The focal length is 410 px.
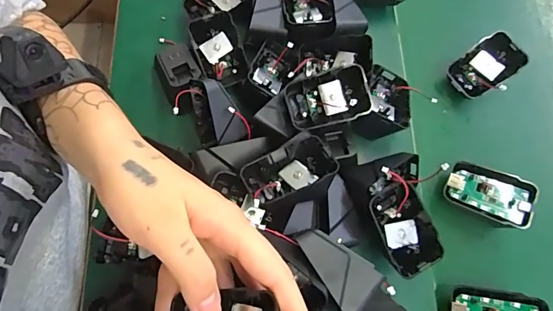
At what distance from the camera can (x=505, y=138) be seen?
42.6 cm

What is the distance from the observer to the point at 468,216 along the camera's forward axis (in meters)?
0.392

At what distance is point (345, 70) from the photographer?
1.143 feet

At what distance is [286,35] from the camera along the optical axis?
395mm

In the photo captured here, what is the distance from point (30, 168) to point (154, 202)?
0.344ft

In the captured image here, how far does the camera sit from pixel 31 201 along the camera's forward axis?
26.6 cm

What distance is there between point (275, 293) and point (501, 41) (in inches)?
13.47

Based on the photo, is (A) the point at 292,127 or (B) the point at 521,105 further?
(B) the point at 521,105

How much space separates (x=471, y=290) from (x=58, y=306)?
337mm

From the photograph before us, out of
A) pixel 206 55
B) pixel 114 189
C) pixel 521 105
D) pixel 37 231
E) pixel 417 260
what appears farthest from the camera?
pixel 521 105

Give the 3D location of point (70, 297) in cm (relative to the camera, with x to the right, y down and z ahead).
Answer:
(-17.2, 11.8, 34.2)

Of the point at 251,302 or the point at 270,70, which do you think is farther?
the point at 270,70

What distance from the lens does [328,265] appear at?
0.281m

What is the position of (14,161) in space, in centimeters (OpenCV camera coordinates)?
(-15.7, 0.3, 24.0)

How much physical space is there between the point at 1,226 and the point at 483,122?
426mm

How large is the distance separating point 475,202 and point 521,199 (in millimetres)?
36

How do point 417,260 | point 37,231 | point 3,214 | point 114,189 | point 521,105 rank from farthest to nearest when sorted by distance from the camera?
point 521,105, point 417,260, point 37,231, point 3,214, point 114,189

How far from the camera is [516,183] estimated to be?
36.8 cm

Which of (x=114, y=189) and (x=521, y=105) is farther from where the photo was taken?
(x=521, y=105)

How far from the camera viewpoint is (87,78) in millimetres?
284

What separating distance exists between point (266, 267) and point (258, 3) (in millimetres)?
259

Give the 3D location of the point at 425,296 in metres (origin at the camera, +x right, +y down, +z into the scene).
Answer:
(0.119, 0.112, 0.340)

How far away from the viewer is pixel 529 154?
0.422 m
